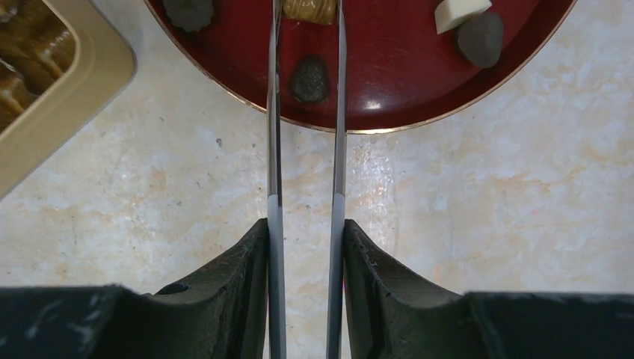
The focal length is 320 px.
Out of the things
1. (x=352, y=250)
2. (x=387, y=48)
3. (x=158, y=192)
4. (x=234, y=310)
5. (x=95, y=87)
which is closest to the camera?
(x=234, y=310)

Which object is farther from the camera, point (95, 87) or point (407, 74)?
point (407, 74)

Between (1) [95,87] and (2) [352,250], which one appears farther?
(1) [95,87]

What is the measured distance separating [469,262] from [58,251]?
1.106 ft

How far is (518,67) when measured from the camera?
210 millimetres

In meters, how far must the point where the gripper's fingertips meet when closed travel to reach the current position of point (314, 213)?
0.108

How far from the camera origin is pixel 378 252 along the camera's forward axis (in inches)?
4.06

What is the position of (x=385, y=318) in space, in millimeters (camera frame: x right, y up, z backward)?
(13, -27, -63)

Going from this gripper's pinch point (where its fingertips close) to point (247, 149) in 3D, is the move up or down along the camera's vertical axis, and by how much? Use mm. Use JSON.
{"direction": "up", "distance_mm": 45}

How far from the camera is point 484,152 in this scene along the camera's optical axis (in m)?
0.251

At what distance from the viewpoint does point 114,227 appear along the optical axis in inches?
9.99

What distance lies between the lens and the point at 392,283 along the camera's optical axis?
0.254 feet

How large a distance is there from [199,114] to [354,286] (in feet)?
0.604

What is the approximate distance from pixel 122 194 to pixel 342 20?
20.6cm

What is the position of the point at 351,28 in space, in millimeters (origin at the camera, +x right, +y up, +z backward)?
(23, 106, -224)

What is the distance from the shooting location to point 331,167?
250 millimetres

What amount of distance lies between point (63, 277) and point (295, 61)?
0.255 m

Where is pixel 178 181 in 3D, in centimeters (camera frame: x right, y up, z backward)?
(-10.7, 0.0, -24.7)

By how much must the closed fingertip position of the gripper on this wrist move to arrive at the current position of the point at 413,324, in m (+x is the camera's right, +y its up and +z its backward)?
(0.018, -0.001, 0.101)

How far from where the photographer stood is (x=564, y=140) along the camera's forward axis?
25.1 cm

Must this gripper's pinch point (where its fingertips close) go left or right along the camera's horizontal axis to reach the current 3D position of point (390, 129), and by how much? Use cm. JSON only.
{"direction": "right", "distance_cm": 5.3}

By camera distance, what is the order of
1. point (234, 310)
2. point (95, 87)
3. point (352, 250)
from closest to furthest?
point (234, 310) < point (352, 250) < point (95, 87)

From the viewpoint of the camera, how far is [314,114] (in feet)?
0.751

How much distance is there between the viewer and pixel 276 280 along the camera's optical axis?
12.4 cm

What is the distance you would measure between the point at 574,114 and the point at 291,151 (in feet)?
0.721

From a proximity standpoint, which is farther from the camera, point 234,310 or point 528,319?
point 234,310

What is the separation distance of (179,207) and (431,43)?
0.736 feet
